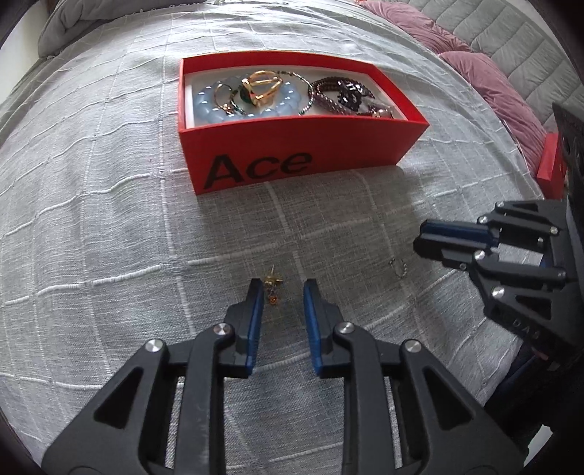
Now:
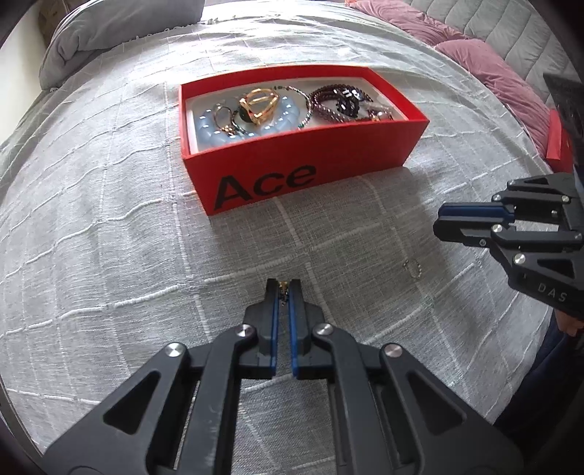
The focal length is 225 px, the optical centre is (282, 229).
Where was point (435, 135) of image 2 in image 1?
[430, 139]
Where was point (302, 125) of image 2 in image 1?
[302, 112]
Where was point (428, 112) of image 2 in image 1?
[426, 116]
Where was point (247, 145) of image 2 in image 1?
[246, 125]
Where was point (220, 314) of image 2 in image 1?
[202, 298]
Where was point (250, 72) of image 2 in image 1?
[254, 54]
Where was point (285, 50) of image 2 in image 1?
[290, 38]
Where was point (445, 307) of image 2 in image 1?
[427, 307]
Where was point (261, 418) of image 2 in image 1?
[240, 408]
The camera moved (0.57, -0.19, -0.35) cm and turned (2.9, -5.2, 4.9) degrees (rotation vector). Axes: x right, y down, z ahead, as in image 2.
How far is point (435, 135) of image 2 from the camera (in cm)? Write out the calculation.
In image 1: (430, 139)
Lens distortion: too large to triangulate
Depth ≈ 21.2 cm
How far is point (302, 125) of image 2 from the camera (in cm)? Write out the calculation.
In image 1: (302, 112)
Lens distortion: too large to triangulate
Depth ≈ 13.6 cm
